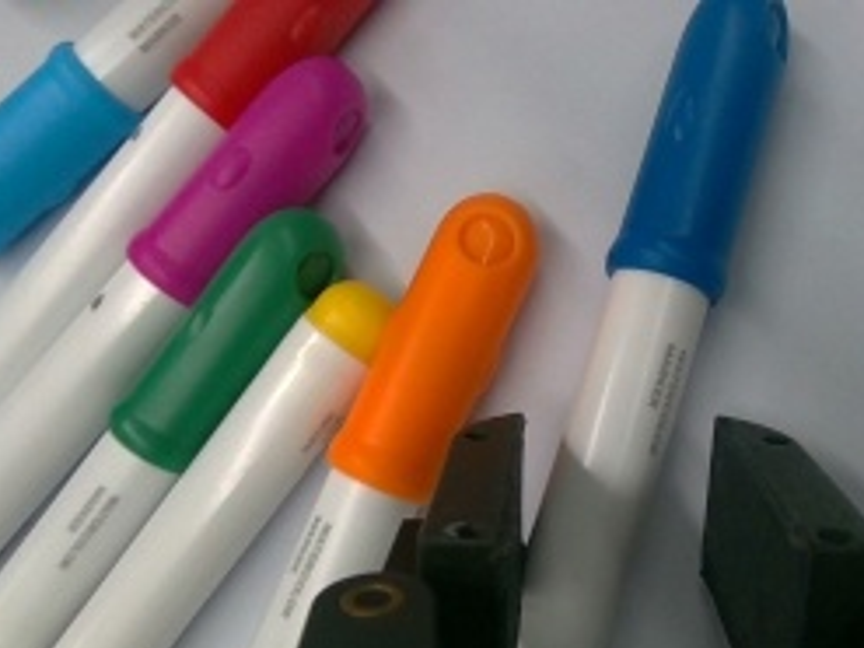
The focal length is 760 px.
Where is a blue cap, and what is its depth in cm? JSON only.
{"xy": [694, 180], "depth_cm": 10.8}
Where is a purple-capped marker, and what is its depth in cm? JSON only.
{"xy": [288, 148], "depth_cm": 12.4}
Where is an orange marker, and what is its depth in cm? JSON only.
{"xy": [435, 362], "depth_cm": 11.3}
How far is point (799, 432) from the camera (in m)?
0.111
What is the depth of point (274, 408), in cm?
11.9
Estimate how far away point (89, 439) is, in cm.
13.2
